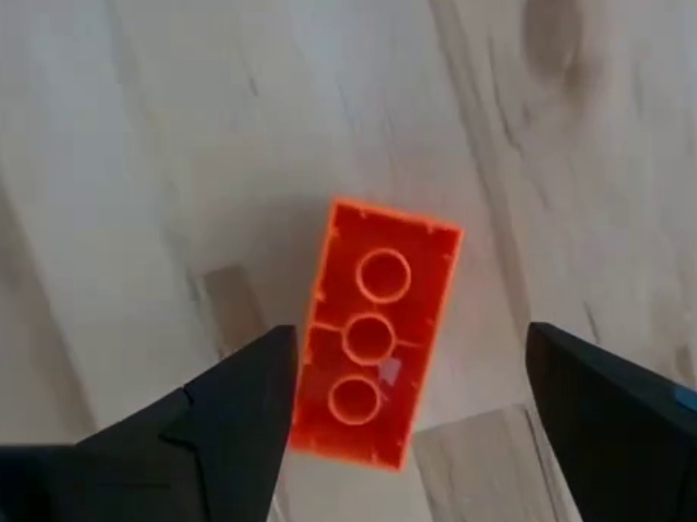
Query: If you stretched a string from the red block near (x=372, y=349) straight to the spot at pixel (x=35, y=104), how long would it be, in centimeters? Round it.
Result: about 11 cm
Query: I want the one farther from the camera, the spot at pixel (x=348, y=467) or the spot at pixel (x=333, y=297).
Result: the spot at pixel (x=348, y=467)
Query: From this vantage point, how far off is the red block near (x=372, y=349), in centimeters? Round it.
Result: about 12 cm
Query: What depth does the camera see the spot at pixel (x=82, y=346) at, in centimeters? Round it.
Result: about 14 cm
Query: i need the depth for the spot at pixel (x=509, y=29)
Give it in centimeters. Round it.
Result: about 13 cm
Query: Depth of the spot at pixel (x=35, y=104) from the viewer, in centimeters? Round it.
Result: about 13 cm
